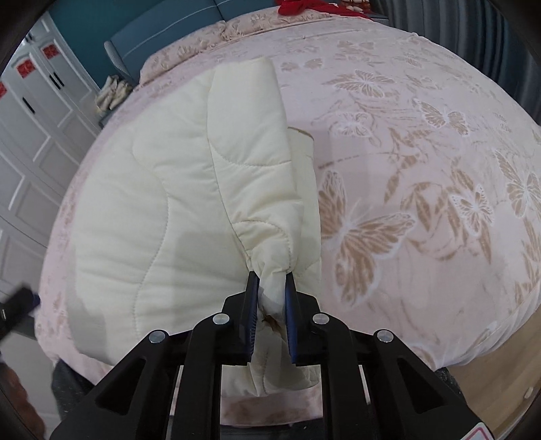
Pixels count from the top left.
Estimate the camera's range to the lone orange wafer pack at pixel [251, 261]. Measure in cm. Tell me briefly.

There isn't a lone orange wafer pack in this view.

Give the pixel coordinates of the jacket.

[176, 202]

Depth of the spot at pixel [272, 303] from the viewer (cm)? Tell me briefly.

I'd estimate 10.6 centimetres.

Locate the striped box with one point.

I can't tell, because I don't see any striped box.

